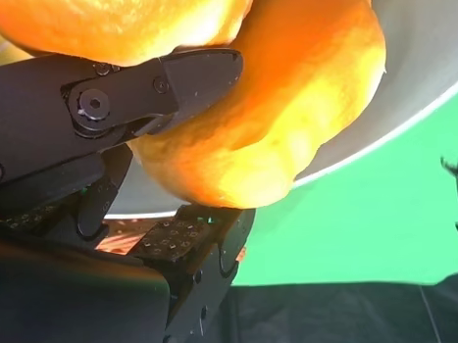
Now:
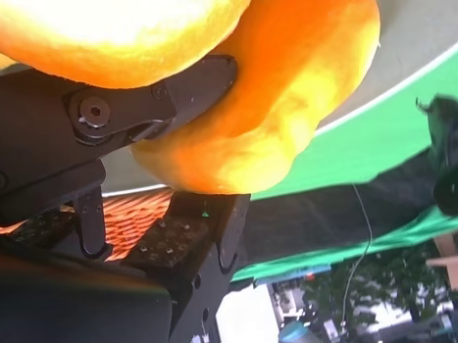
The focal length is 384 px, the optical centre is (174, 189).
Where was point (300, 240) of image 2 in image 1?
out of view
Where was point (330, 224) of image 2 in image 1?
[390, 331]
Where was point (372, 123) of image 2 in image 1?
[431, 211]
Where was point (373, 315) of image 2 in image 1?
out of view
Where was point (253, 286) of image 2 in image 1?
out of view
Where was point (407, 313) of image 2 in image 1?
out of view
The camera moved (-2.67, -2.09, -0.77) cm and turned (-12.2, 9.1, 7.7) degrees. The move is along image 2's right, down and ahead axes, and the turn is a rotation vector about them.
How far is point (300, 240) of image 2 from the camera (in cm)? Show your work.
Same point in image 1: out of view, so can't triangulate
Depth ≈ 88.3 cm
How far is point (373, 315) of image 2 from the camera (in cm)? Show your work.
Same point in image 1: out of view, so can't triangulate
Depth ≈ 366.9 cm
